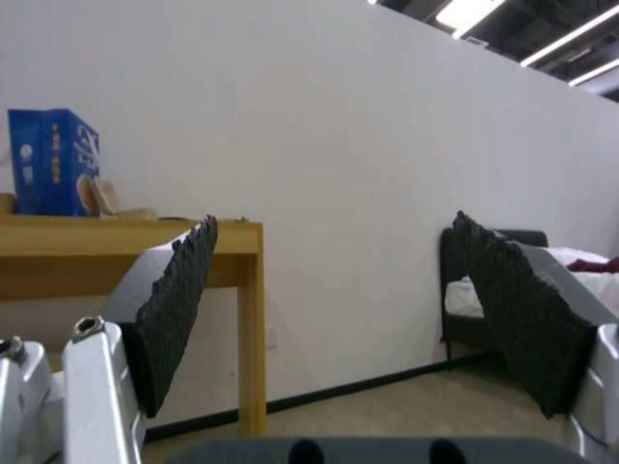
**Which has the larger depth value, the blue box @ [51, 160] or point [378, 327]?
A) point [378, 327]
B) the blue box @ [51, 160]**
A) point [378, 327]

**How far is point [120, 87] from where the picture was taken?
A) 1.54 m
B) 1.10 m
C) 2.16 m**
A) 1.54 m

**Estimate the camera's range to point [440, 136].
A) 2.50 m
B) 3.95 m**
A) 2.50 m

**How far from the camera would you say point [540, 220] is?
A) 6.41 m
B) 3.02 m**
B) 3.02 m

**Distance of point [361, 96] from the lens?
A) 4.61 m
B) 1.04 m
C) 0.49 m
D) 2.19 m**
D) 2.19 m

**Depth ordering question: point [39, 184] in front of point [540, 203] relative to the camera?
A) Yes
B) No**
A) Yes

**How far apart, point to point, are point [440, 136] and the blue box @ [51, 160]?
A) 1.13 m
B) 2.43 m**
B) 2.43 m

